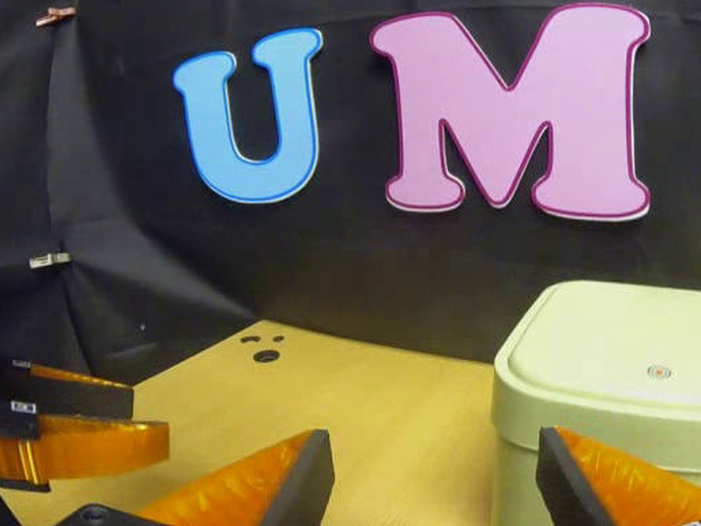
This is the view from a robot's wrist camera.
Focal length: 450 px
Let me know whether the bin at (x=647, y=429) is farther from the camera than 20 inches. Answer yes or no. no
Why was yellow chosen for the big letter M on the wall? The M is pink, not yellow.
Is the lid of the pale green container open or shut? Shut.
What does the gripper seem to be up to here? Unclear, perhaps reaching toward the pale green container.
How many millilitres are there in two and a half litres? 2,500 millilitres.
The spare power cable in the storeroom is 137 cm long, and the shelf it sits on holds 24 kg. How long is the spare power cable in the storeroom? The spare power cable is 137 cm long.
